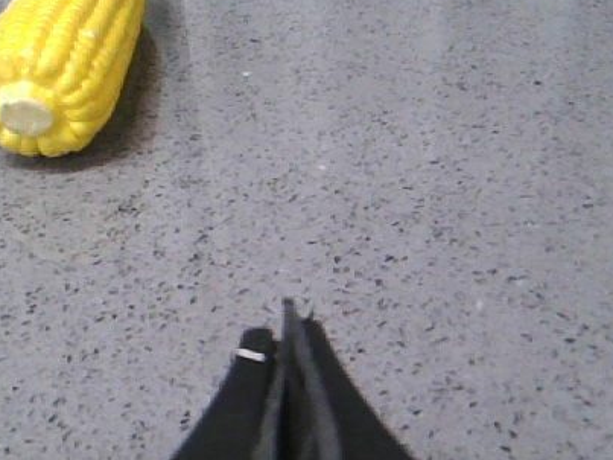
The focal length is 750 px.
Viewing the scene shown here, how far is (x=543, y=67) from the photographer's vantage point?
0.31 m

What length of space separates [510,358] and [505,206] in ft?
0.21

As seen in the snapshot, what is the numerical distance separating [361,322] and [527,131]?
0.373 ft

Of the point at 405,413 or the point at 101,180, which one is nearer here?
the point at 405,413

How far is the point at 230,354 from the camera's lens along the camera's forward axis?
191 millimetres

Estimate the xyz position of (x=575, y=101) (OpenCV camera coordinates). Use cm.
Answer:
(10.2, -4.9, 28.7)

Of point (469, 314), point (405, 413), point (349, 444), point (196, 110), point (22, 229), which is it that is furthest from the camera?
point (196, 110)

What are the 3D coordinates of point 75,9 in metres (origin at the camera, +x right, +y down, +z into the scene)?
(-0.083, -0.079, 0.261)

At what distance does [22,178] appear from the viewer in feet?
0.84

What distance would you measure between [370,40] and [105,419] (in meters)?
0.22

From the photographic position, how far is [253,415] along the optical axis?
0.287ft

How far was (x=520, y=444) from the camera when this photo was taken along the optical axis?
169mm

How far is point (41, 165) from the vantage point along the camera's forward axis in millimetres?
264

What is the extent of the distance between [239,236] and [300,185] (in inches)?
1.28

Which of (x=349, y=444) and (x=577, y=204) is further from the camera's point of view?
(x=577, y=204)

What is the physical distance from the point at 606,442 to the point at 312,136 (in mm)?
145

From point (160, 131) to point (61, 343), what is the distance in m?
0.11

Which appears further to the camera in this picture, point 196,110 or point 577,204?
point 196,110

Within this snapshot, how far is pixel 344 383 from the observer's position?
0.10m

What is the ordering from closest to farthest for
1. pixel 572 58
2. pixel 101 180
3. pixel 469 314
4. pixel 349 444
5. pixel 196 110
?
pixel 349 444 → pixel 469 314 → pixel 101 180 → pixel 196 110 → pixel 572 58

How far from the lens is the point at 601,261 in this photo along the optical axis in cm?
21.5

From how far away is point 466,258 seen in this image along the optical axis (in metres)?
0.22

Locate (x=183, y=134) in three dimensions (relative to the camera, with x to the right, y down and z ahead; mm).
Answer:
(-46, -36, 277)
